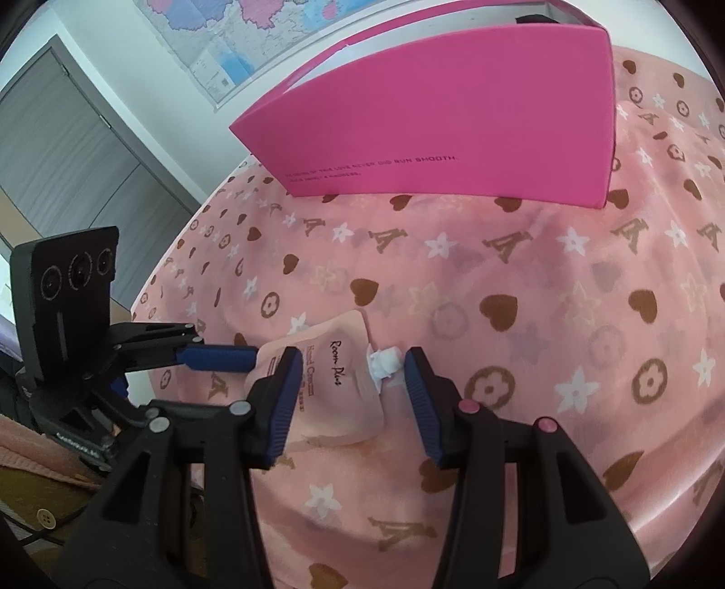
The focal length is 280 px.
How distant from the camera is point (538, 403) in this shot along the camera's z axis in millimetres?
85

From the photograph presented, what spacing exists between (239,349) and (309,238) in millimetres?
105

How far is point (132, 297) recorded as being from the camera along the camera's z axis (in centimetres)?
110.2

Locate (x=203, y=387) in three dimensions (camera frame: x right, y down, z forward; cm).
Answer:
(-11.5, 8.0, 18.5)

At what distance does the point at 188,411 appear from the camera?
3.99 inches

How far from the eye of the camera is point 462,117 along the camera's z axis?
117 mm

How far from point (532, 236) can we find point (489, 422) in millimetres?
106

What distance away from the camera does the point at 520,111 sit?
0.313 ft

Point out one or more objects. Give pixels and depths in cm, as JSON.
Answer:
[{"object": "pink box", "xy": [444, 136], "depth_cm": 13.5}, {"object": "hand cream pouch", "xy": [338, 385], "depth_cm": 12.7}]

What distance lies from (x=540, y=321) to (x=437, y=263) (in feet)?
0.215

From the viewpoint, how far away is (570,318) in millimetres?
94

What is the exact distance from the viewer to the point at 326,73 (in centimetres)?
12.7

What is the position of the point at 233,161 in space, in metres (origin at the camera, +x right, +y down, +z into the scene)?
(-0.417, -0.436, 0.856)

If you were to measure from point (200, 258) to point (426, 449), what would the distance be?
34.3 cm

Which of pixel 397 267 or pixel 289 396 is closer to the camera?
pixel 289 396

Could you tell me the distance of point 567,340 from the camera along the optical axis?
0.296 feet

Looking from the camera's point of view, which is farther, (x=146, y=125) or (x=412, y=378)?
(x=146, y=125)

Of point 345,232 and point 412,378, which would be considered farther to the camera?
point 345,232
